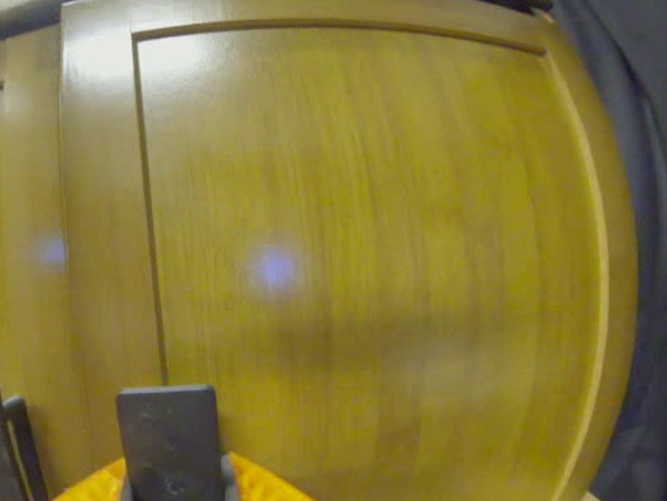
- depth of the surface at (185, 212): 14.5 cm
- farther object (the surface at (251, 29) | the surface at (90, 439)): the surface at (251, 29)
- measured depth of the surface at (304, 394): 15.4 cm
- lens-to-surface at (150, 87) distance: 14.3 cm
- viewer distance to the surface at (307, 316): 15.5 cm
